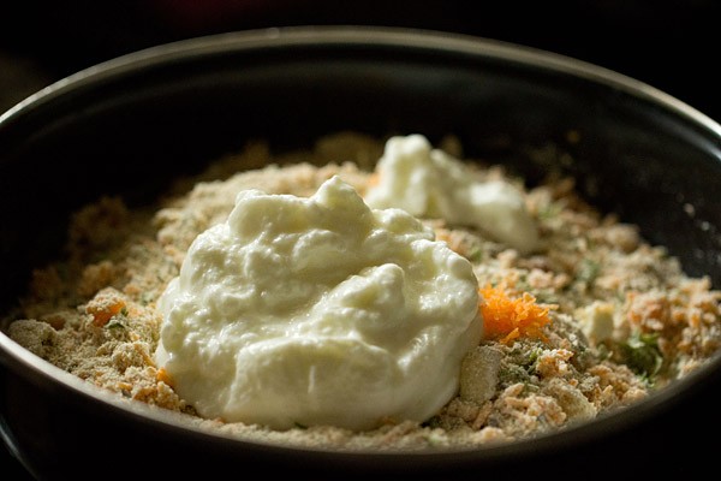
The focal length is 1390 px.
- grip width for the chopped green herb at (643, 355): 0.01 meters
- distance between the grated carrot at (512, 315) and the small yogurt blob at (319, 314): 0.05 meters
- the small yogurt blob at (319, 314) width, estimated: 0.08 meters
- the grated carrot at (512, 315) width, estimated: 0.02 meters
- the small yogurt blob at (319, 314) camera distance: 0.35 meters
